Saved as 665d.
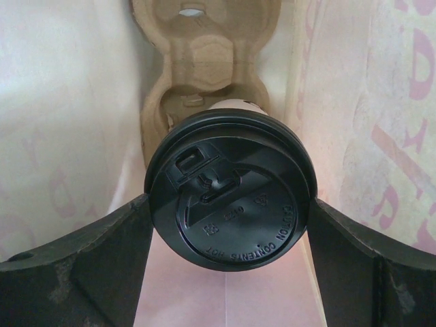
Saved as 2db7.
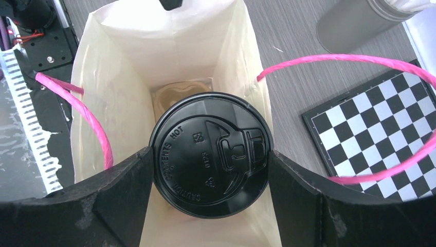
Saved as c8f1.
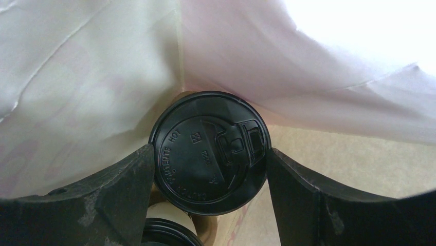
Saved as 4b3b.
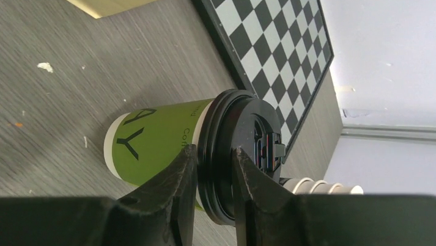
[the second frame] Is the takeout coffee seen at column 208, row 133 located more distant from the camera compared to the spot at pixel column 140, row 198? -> yes
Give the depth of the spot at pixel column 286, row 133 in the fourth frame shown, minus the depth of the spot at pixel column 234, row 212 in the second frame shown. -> 0.295 m
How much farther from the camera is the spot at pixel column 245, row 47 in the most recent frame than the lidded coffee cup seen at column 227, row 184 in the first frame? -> 0.212 m
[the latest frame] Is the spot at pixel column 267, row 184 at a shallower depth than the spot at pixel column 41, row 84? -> yes
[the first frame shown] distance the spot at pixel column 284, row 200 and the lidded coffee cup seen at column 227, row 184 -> around 0.027 m
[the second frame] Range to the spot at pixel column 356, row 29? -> around 0.408 m
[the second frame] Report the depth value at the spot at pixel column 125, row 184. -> around 0.098 m
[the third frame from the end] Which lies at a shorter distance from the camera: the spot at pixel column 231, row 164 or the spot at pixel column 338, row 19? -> the spot at pixel column 231, row 164
